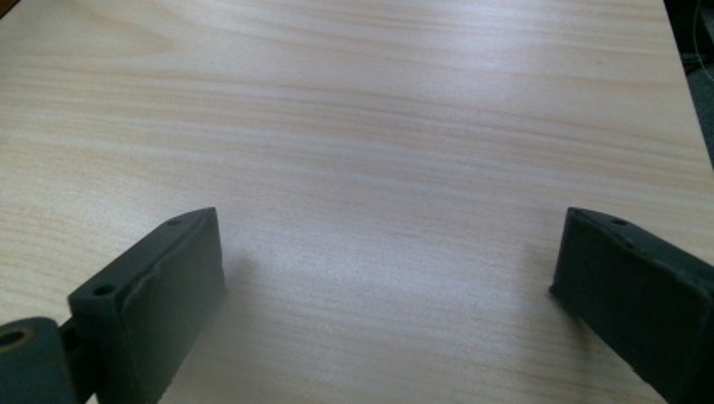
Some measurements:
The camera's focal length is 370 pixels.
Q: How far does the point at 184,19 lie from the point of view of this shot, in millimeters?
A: About 149 millimeters from the camera.
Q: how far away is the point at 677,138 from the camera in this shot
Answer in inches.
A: Estimated at 4.9 inches.
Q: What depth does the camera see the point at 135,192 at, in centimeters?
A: Estimated at 11.3 centimeters.
